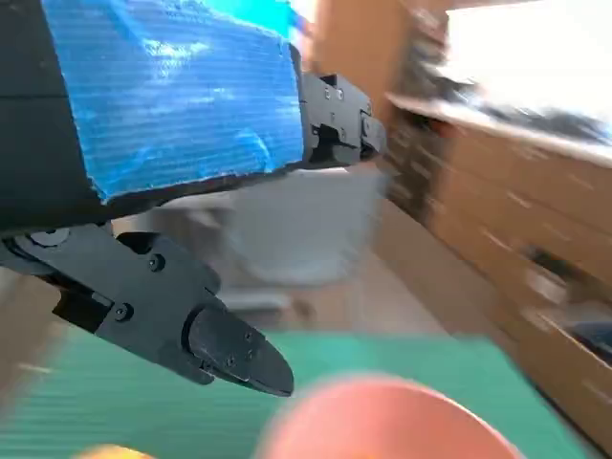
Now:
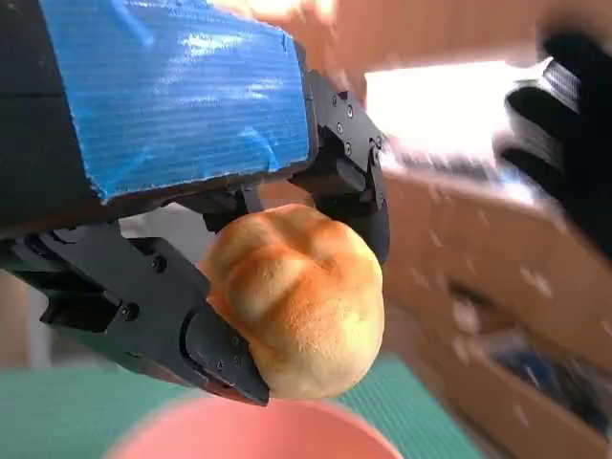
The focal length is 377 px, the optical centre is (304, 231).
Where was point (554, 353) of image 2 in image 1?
out of view
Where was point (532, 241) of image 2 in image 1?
out of view
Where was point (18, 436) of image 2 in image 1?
[185, 386]
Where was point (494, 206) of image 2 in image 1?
[601, 170]
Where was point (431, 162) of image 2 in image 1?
[527, 117]
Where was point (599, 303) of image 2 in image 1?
out of view
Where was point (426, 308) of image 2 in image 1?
[504, 274]
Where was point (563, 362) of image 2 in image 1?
out of view
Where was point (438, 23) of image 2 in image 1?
out of view
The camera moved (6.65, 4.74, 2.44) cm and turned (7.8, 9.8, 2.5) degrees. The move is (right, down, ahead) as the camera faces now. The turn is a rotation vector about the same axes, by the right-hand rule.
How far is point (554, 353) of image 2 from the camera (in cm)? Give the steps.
In image 1: out of view, so can't triangulate
Depth: about 156.5 cm
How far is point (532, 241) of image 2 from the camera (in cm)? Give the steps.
In image 1: out of view, so can't triangulate
Depth: about 170.5 cm
